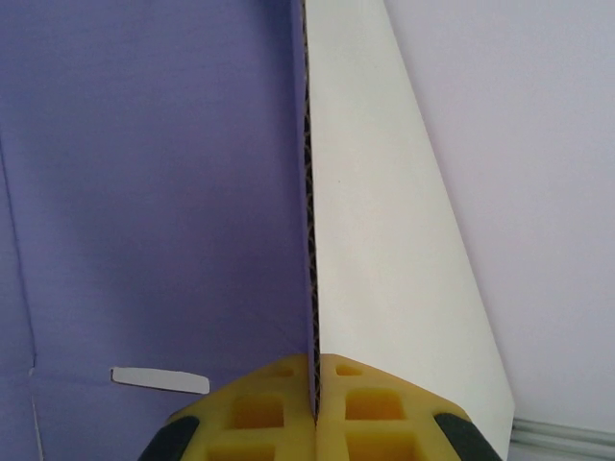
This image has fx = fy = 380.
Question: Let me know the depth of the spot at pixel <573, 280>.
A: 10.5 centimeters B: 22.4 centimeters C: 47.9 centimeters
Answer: C

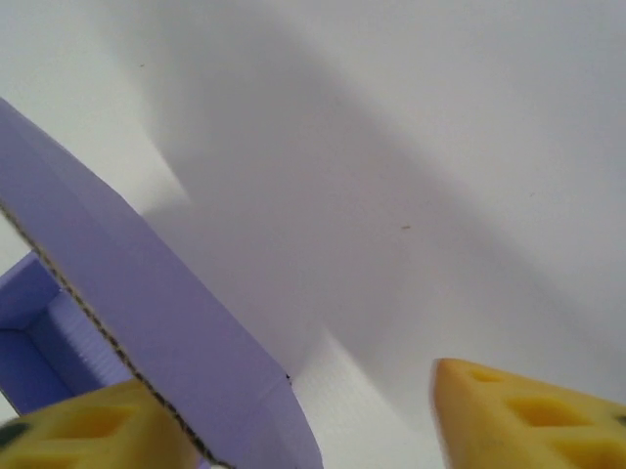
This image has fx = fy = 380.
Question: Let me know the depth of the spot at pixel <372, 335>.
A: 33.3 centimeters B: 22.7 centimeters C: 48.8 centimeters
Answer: B

